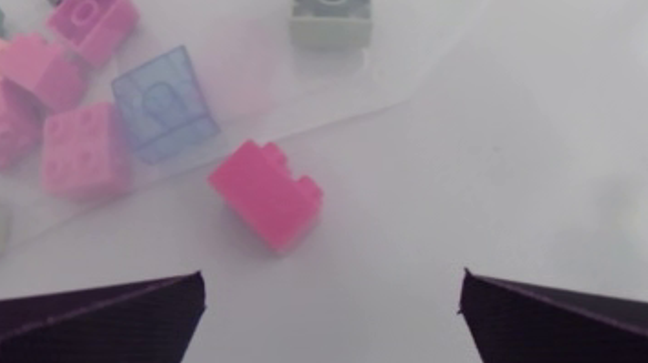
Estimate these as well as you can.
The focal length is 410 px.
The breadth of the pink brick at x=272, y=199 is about 2.0 cm.
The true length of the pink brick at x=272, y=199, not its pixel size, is 3.2 cm.
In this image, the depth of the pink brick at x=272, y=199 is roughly 12.2 cm.
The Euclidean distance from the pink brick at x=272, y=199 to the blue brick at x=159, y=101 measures 5.8 cm.
